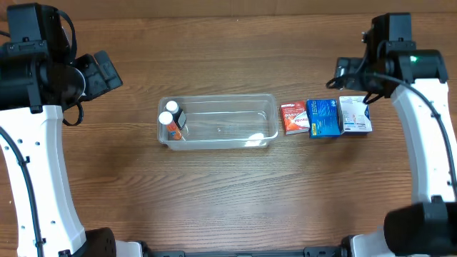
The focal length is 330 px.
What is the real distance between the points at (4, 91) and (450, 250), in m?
0.595
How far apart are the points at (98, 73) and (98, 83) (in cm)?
1.5
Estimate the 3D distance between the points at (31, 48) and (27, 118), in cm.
10.6
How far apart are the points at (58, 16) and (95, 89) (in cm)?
12.9
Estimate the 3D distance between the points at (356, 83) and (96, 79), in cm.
49.9
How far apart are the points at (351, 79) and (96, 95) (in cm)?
49.3
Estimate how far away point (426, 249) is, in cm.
44.5
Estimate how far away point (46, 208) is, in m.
0.370
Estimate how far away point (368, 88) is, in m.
0.648
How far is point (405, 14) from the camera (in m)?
0.534
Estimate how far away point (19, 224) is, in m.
0.370
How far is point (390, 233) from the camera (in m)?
0.487
